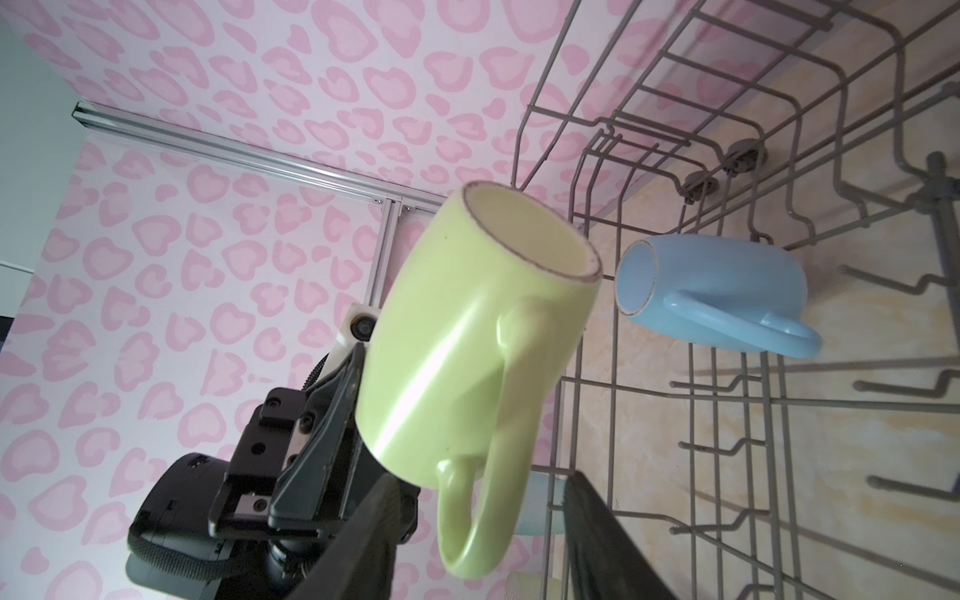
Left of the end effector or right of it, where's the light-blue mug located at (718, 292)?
Going by the photo, right.
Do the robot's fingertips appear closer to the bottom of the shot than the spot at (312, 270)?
Yes.
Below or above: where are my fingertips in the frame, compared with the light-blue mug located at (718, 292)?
In the frame, the fingertips are below the light-blue mug located at (718, 292).
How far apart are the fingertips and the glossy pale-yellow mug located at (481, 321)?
The fingertips are 4.6 cm from the glossy pale-yellow mug located at (481, 321).
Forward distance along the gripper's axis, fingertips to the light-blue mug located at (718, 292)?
Around 14.4 cm to go.
